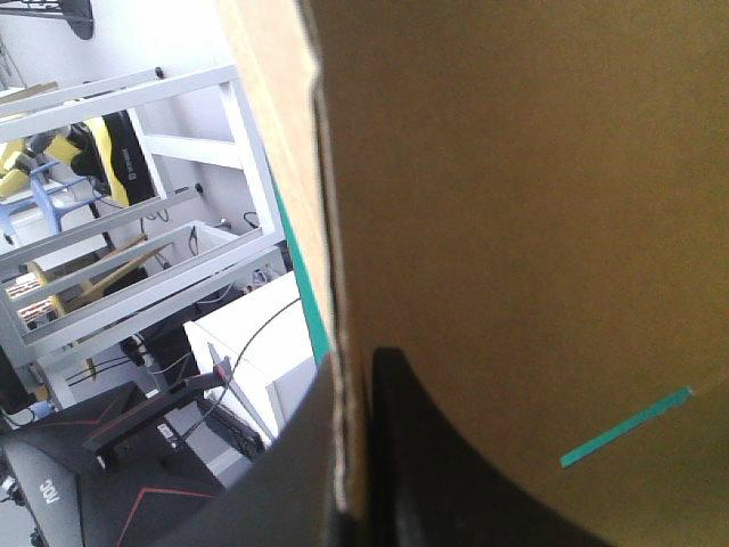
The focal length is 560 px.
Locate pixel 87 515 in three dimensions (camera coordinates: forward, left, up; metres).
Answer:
(1.375, 0.659, -0.653)

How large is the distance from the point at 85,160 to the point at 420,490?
12.782 ft

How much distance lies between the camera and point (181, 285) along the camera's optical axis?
2028 millimetres

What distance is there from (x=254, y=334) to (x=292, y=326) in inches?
4.49

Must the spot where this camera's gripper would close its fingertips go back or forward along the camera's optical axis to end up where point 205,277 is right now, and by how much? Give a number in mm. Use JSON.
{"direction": "forward", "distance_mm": 1988}

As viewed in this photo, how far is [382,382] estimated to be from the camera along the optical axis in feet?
0.330

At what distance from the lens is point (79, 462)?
1.523 m

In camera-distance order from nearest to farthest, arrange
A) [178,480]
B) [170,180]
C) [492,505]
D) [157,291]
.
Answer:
[492,505], [178,480], [157,291], [170,180]

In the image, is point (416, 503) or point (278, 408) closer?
point (416, 503)

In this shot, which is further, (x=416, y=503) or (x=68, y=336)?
(x=68, y=336)

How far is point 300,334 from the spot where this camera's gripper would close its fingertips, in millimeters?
1579

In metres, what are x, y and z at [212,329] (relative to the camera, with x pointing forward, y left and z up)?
(1.763, 0.461, -0.264)

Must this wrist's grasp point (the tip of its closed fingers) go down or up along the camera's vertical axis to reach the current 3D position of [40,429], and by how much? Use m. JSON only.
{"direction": "down", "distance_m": 0.504}

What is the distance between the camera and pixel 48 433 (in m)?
1.633

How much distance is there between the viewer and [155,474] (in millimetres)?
1448

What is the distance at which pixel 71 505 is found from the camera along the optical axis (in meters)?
1.409

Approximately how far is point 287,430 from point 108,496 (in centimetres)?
157.7

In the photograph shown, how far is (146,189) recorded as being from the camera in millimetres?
3438

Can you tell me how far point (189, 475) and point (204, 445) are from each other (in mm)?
779

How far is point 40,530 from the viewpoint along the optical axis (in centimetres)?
136.3

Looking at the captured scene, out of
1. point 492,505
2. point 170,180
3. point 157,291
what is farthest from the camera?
point 170,180

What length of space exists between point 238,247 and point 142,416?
2.681ft

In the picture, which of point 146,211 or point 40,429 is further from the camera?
point 146,211

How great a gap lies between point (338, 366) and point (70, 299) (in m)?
3.365

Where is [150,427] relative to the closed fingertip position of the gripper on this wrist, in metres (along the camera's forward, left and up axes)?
(1.470, 0.587, -0.480)

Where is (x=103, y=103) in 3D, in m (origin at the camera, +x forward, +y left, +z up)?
(1.605, 0.725, 0.402)

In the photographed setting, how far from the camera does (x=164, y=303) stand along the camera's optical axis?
2.087m
